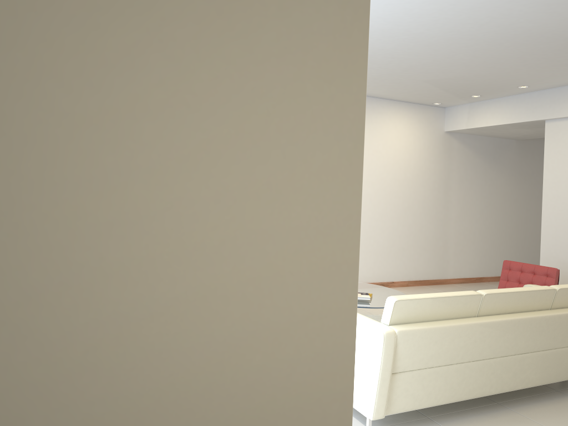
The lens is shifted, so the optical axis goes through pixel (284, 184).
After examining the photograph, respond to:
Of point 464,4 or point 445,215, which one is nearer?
point 464,4

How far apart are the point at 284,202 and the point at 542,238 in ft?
23.7

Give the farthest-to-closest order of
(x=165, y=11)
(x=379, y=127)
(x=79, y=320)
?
(x=379, y=127)
(x=165, y=11)
(x=79, y=320)

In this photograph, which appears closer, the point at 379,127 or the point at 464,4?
the point at 464,4

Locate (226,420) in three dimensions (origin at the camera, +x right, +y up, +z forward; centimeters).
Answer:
(-11, -46, 96)

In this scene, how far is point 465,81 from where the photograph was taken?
6.83 m

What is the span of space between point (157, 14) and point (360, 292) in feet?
17.5

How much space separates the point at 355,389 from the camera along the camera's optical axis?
3242 millimetres

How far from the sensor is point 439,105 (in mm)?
8650

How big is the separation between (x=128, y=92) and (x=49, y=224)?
0.26m

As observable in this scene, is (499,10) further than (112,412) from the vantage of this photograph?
Yes

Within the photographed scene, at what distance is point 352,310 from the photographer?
1080mm

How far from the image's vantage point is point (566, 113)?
6780mm

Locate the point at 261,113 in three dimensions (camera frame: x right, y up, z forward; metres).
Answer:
(-0.04, 0.14, 0.98)

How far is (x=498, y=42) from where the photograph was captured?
5.08 meters

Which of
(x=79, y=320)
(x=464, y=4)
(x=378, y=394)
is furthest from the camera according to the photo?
(x=464, y=4)

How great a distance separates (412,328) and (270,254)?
240cm

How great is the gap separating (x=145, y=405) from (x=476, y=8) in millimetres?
4234

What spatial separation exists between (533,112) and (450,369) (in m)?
5.21

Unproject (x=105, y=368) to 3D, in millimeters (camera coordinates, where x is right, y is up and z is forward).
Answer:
(-312, -322, 858)

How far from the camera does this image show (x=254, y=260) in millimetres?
979

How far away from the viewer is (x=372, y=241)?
820cm

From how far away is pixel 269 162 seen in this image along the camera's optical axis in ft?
3.25
